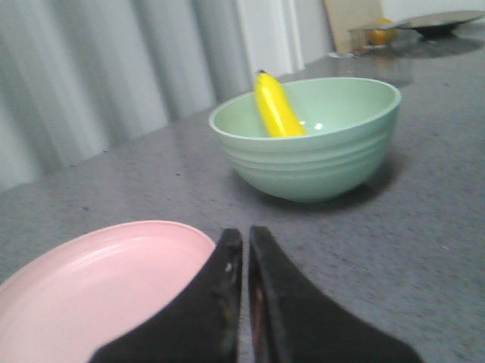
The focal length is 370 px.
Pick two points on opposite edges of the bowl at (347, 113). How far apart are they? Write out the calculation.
True size ≈ 16.1 cm
Edges: (223, 151), (392, 130)
Size in pixels = √((392 − 223)² + (151 − 130)²) = 170 px
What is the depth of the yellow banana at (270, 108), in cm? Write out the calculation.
True size ≈ 3.7 cm
Edges: (260, 114), (287, 100)
Size in pixels = √((287 − 260)² + (114 − 100)²) = 30 px
Depth = focal length × true size ÷ size in pixels = 370 × 3.7 ÷ 30 = 45.6 cm
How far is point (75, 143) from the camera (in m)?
0.68
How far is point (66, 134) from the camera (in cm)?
66.4
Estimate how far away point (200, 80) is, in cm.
82.1
